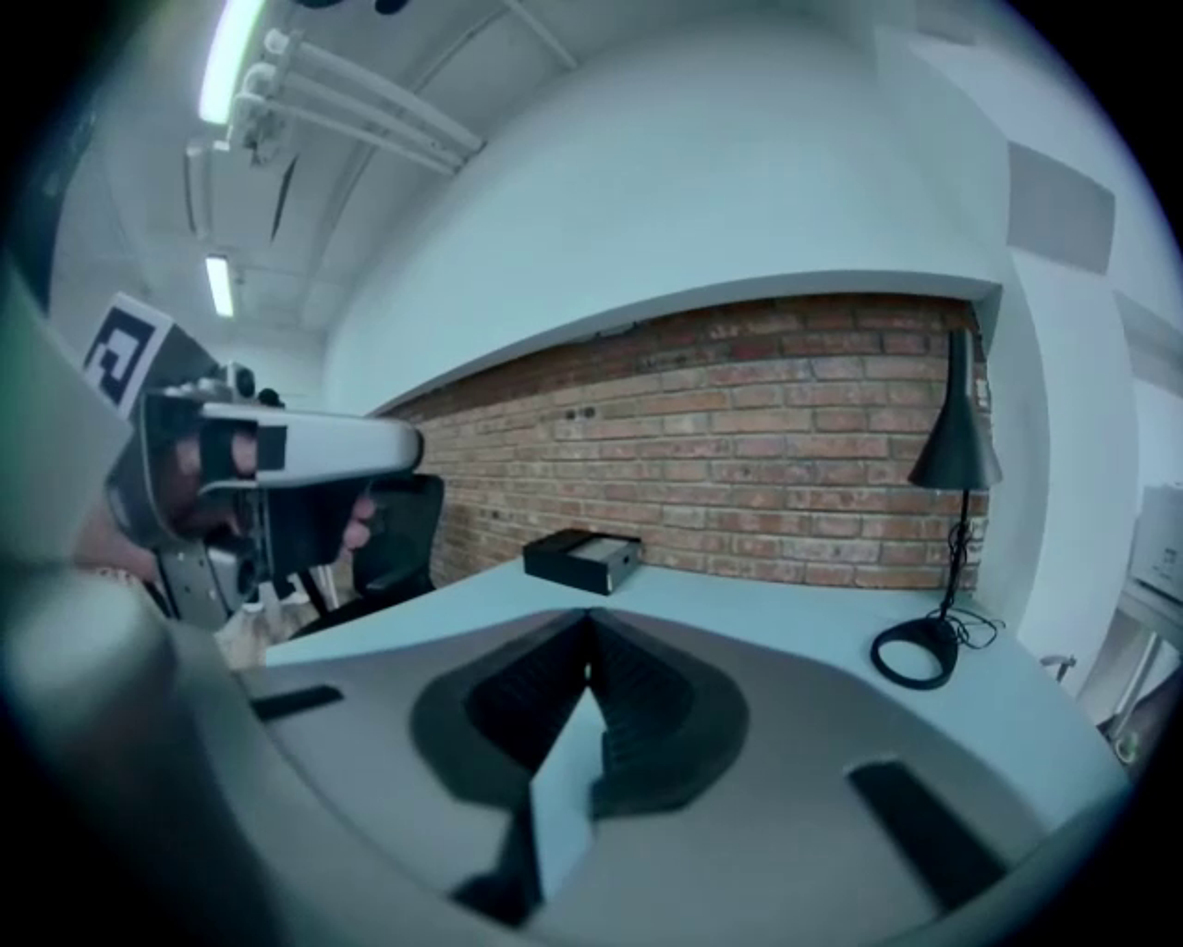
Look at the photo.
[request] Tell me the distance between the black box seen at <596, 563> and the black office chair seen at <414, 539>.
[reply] Around 31.4 inches
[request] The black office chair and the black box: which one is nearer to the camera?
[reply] The black box
